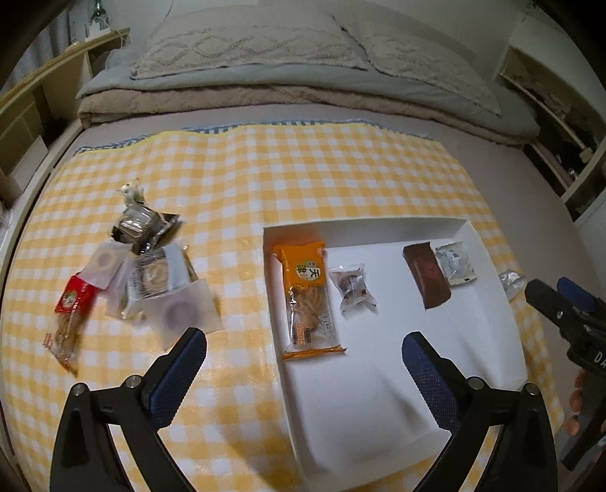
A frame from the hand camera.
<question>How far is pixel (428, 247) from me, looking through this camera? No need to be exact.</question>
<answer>About 300 mm.</answer>
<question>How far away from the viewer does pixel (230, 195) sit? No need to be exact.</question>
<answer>About 331 mm.</answer>
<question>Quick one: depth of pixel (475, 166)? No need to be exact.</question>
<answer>About 523 mm.</answer>
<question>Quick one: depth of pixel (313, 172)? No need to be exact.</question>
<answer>About 370 mm.</answer>
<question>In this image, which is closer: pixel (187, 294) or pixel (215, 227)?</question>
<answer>Pixel (187, 294).</answer>
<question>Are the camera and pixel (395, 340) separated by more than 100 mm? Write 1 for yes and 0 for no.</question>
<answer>1</answer>
